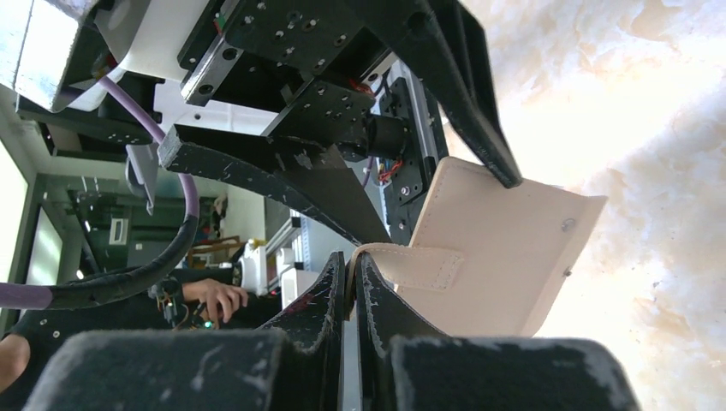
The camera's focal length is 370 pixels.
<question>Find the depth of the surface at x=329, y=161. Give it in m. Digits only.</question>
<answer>0.205</answer>
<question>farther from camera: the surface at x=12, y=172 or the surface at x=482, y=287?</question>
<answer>surface at x=12, y=172</answer>
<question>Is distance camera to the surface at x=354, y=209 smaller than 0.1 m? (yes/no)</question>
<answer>no</answer>
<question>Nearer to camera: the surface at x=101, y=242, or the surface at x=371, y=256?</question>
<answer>surface at x=371, y=256</answer>
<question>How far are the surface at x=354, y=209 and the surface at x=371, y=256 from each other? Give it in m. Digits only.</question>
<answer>0.061</answer>
